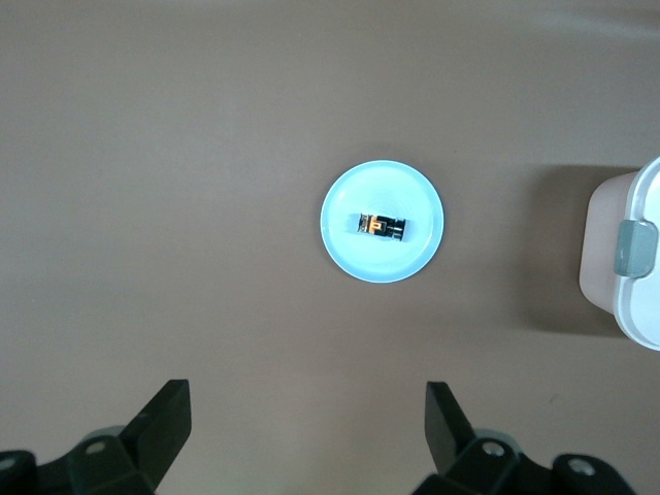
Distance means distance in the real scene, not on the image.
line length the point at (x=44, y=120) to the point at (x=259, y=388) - 565 millimetres.
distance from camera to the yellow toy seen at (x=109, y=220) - Not in the image.
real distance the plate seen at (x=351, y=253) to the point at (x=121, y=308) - 401 millimetres.
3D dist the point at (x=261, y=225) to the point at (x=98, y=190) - 279 millimetres.
